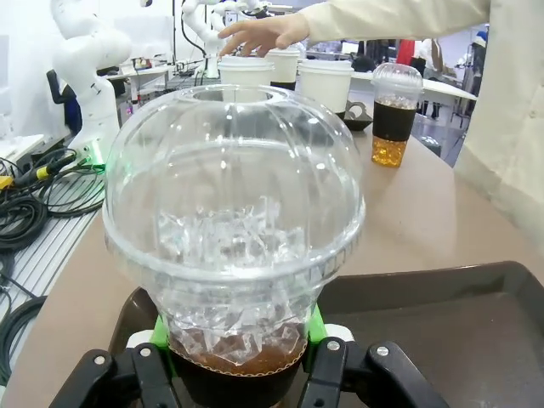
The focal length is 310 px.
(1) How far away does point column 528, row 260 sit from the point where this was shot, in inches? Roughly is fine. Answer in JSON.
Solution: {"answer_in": 12}
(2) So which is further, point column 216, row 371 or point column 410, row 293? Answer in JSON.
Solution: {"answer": "point column 410, row 293"}
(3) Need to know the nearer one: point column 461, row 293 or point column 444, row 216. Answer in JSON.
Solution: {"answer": "point column 461, row 293"}
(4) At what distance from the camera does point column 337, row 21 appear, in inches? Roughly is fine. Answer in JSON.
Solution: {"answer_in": 19}
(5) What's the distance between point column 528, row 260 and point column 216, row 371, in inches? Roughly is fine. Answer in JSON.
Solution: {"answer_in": 16}
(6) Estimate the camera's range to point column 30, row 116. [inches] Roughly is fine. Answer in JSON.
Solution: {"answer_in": 94}
